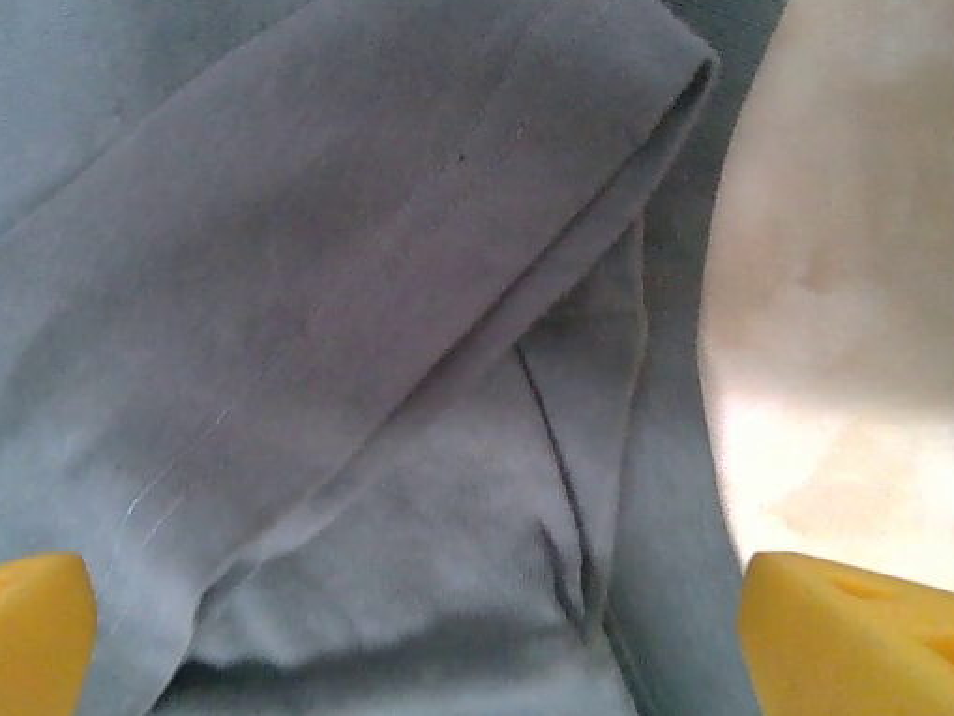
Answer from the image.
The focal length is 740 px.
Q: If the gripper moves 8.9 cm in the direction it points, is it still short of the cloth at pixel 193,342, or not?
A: Nope
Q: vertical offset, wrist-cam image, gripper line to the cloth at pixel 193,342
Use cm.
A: 0.5 up
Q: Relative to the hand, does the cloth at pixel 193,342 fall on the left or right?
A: left
